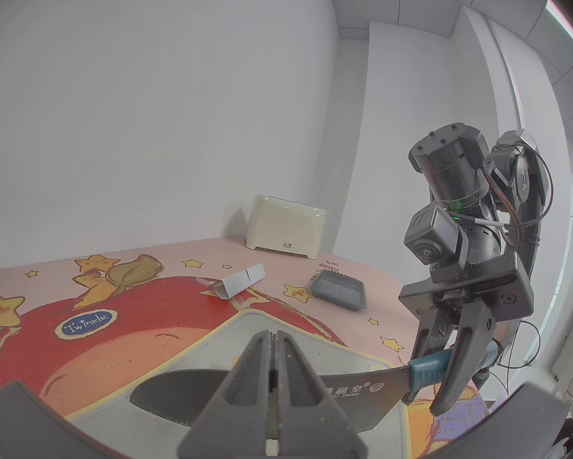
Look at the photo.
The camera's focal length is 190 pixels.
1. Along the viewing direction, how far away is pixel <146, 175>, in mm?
287
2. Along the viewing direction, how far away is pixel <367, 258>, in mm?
1315
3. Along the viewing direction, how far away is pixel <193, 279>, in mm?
260
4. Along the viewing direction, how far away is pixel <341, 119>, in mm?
1437
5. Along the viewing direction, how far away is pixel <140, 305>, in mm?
161
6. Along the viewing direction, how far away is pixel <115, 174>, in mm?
229
